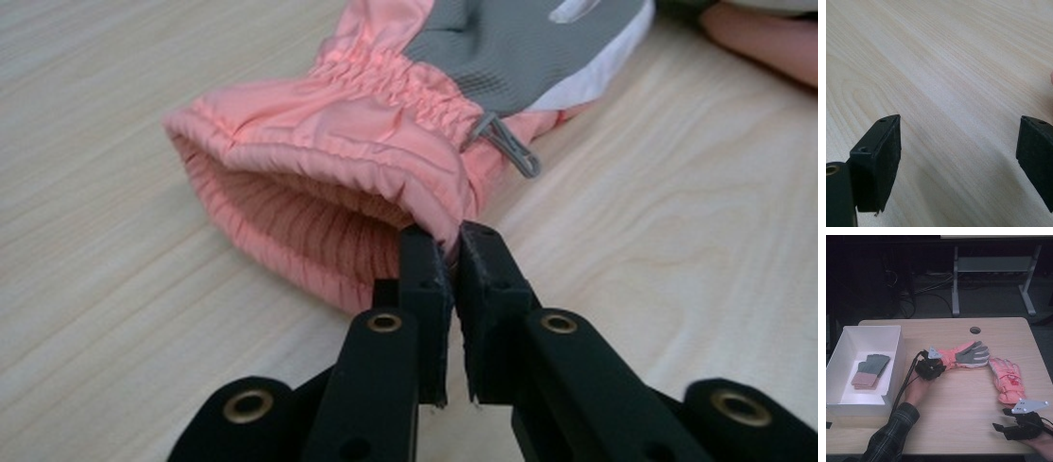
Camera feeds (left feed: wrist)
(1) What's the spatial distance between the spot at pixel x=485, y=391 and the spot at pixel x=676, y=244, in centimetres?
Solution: Best guess: 10.9 centimeters.
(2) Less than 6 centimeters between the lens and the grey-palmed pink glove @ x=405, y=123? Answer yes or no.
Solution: no
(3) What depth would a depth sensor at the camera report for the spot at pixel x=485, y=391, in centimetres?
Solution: Somewhere near 7.9 centimeters.
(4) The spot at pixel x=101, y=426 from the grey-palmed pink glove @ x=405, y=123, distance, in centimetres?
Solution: Around 12.2 centimeters, point to point.
